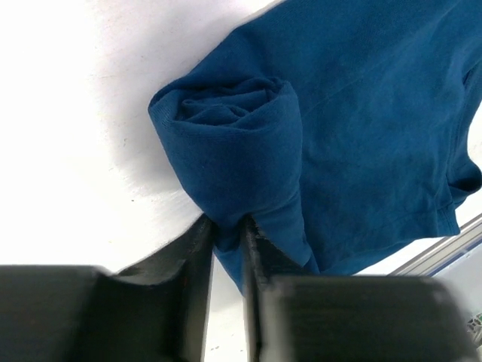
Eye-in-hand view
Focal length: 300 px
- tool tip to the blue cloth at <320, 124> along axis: 5.0 centimetres
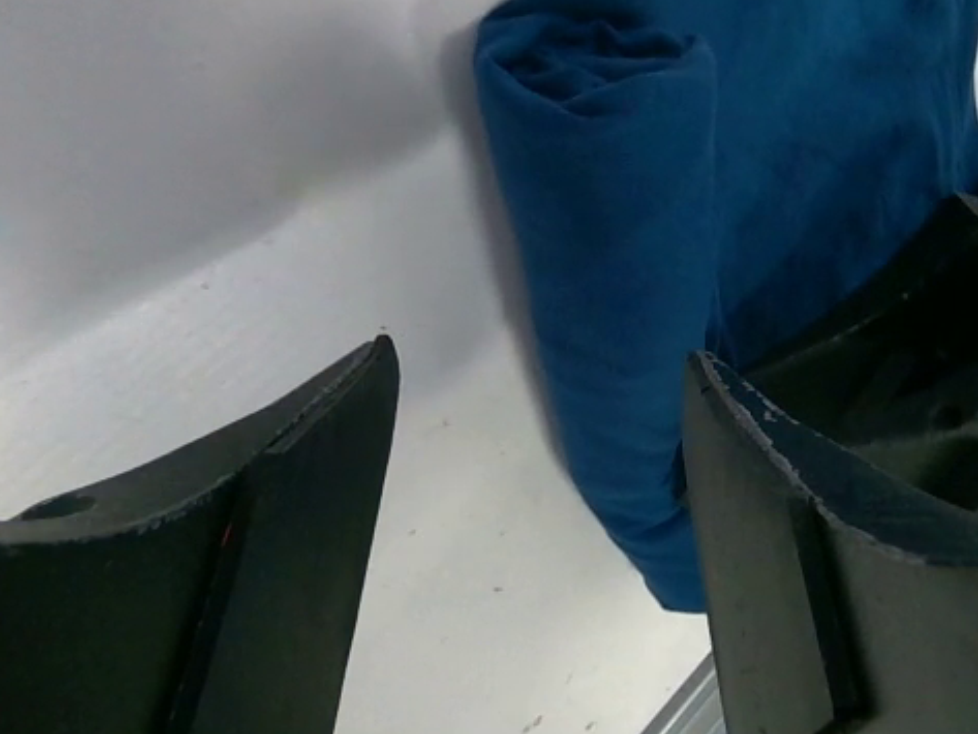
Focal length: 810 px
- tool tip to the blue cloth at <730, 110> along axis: 11.2 centimetres
